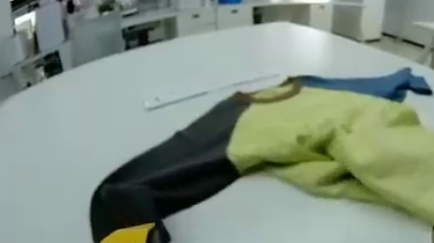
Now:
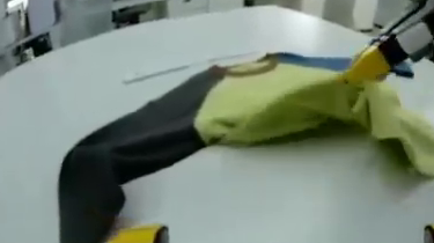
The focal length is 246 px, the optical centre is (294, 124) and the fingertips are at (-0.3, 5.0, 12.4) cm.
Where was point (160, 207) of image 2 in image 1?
[194, 239]
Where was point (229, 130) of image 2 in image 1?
[263, 159]
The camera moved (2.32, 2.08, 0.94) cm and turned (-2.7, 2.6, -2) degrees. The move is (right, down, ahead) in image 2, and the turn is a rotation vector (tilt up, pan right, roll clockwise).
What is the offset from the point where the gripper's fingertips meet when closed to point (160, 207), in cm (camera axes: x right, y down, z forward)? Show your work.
In image 1: (194, 239)
Lens distortion: too large to triangulate
Depth ≈ 18.4 cm
Right of the camera ≈ -11.8 cm
Down from the camera ≈ 7.3 cm
Offset = (right, down, depth) − fingertips = (-11.8, 7.3, 18.4) − (-0.3, 5.0, 12.4) = (-11.5, 2.3, 6.0) cm
Between the fingers? no
